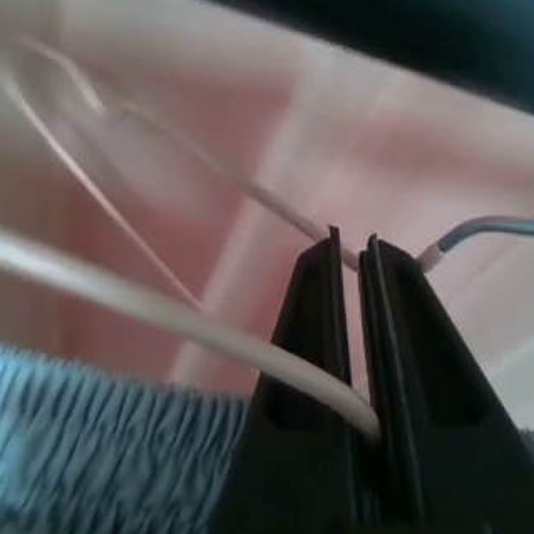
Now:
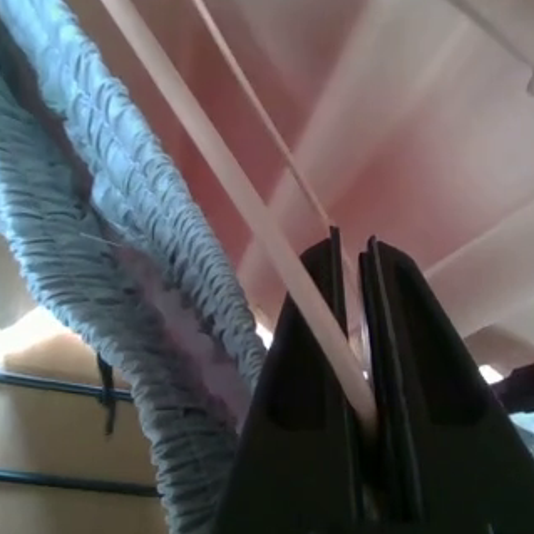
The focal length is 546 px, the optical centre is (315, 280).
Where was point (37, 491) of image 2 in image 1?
out of view
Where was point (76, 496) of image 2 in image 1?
out of view
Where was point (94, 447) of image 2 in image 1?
out of view
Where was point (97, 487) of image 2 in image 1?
out of view
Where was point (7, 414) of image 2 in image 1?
out of view
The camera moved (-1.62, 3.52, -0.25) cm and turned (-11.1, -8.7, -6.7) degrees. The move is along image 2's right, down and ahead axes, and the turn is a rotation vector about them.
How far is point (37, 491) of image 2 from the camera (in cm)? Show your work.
In image 1: out of view, so can't triangulate
Depth by eye ≈ 90.3 cm
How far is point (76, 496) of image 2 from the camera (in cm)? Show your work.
In image 1: out of view, so can't triangulate
Depth by eye ≈ 92.1 cm
